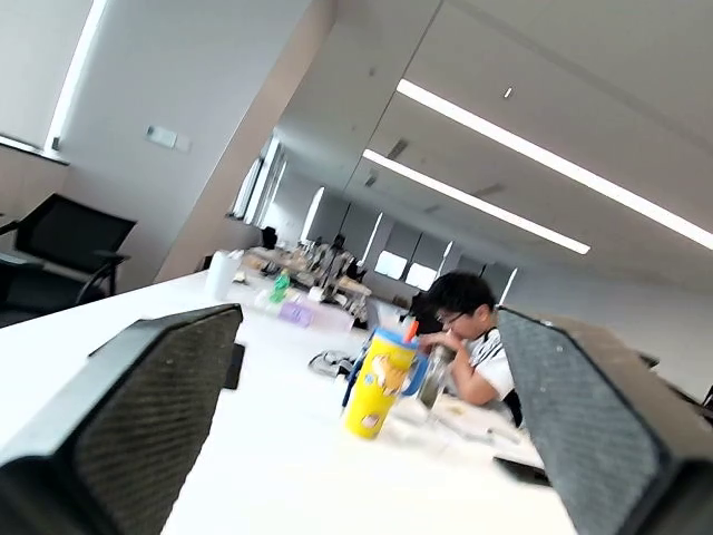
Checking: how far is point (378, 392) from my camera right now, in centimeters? 60.2 cm.
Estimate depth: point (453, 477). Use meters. 0.606 m.
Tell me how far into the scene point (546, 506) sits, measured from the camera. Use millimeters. 629 mm.
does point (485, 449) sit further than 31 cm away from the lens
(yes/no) Yes.
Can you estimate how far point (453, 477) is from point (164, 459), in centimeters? 65.2 cm.
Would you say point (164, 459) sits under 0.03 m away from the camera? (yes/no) No.
